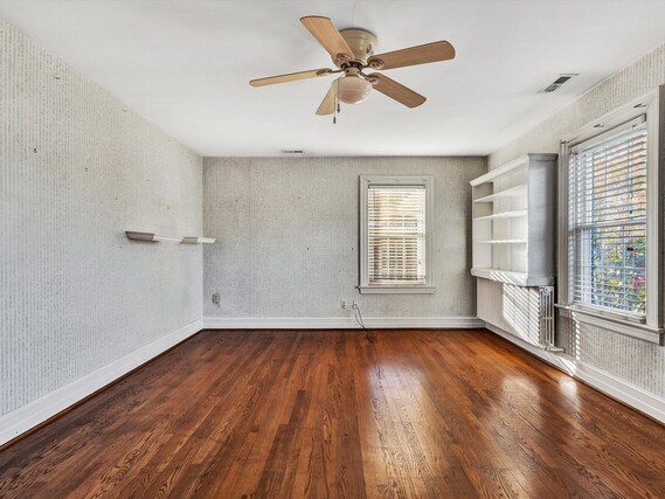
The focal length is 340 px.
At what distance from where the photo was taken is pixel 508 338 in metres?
4.03

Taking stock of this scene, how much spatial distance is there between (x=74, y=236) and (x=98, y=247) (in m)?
0.26

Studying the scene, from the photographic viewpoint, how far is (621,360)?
2.41 m

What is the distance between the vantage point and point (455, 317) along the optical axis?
4685 millimetres

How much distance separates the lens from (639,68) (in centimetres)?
226

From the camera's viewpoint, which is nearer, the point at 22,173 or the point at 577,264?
the point at 22,173

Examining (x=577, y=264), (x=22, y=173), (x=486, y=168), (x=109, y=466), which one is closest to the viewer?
(x=109, y=466)

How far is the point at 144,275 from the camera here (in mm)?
3458

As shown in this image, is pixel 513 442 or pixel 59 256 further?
pixel 59 256

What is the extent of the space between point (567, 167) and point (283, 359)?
3251 mm

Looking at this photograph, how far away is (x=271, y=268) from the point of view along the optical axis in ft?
15.8

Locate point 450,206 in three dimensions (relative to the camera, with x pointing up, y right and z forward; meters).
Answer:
(0.61, 1.66, 4.71)

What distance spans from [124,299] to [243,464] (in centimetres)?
206

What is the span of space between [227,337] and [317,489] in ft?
10.2

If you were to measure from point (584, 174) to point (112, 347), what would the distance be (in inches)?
169

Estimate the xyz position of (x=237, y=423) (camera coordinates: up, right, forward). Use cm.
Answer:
(-111, -60, 220)

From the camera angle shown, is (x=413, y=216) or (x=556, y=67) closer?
(x=556, y=67)

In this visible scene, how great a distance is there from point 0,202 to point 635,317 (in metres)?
4.08

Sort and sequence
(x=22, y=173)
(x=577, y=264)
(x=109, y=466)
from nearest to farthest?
(x=109, y=466) → (x=22, y=173) → (x=577, y=264)

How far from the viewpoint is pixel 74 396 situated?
254cm

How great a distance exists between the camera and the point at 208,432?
2.10 meters

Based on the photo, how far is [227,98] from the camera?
2.96 meters

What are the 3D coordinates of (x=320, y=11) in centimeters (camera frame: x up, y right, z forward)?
(129, -6, 185)
